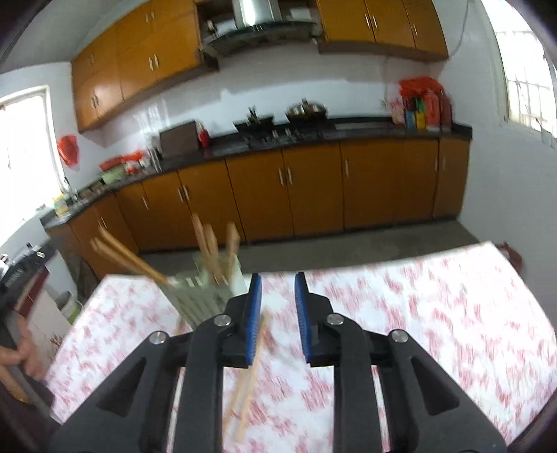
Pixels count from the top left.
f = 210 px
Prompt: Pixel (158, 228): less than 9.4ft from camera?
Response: Yes

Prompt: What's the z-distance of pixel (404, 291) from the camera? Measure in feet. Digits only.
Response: 1.2

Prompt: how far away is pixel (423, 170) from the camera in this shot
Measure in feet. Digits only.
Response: 4.2

